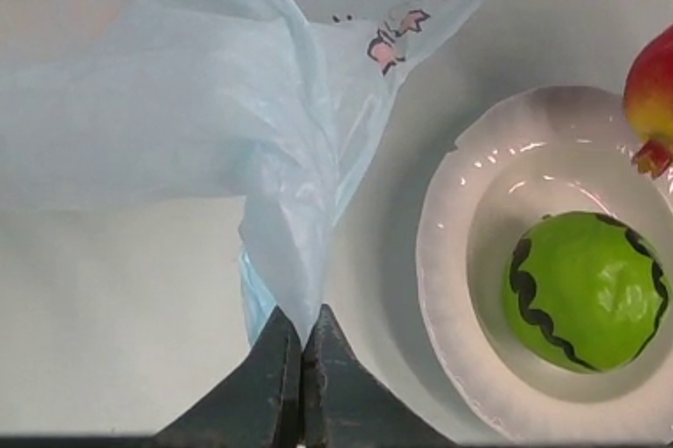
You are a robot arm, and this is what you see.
Operator: How wide does the hand have to open to take the green fruit?
Options: 28 centimeters | 8 centimeters | 15 centimeters | 55 centimeters
Robot: 8 centimeters
Operator: nearer the camera? the green fruit or the plate
Options: the green fruit | the plate
Robot: the green fruit
Operator: What depth would a depth sensor at the camera report for the plastic bag?
Options: 14 centimeters | 30 centimeters
Robot: 30 centimeters
